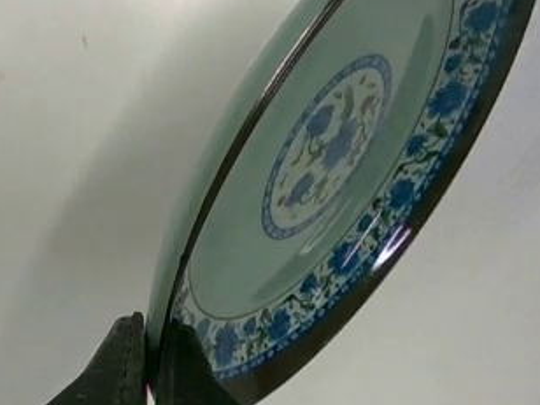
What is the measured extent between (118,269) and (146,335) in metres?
0.187

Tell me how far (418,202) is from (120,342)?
0.437 ft

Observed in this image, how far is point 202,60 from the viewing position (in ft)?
0.973

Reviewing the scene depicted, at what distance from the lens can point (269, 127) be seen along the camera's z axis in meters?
0.149

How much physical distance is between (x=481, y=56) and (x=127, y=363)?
146mm

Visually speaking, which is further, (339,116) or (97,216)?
(97,216)

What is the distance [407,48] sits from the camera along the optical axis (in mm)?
186

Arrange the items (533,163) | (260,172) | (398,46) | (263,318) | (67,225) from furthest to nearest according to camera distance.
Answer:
(533,163) > (67,225) > (263,318) > (398,46) > (260,172)

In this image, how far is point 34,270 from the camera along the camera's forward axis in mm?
303

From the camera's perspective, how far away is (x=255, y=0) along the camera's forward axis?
0.295 m

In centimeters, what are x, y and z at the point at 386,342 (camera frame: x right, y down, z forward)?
(5.8, 7.1, 34.9)

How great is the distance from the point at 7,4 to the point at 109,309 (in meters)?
0.140

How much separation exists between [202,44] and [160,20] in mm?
20

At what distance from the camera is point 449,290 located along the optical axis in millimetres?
349

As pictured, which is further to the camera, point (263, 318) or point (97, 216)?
point (97, 216)

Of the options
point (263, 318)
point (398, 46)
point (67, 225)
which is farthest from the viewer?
point (67, 225)

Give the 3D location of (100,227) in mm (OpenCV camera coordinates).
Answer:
(-77, 11, 305)

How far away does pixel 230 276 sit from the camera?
0.178 meters

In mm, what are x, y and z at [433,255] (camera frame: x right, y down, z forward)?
(78, 26, 342)

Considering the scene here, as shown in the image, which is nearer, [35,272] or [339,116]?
[339,116]

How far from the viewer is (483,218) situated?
0.343 metres

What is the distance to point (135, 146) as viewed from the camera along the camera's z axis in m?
0.299

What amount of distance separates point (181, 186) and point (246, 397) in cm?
12.5
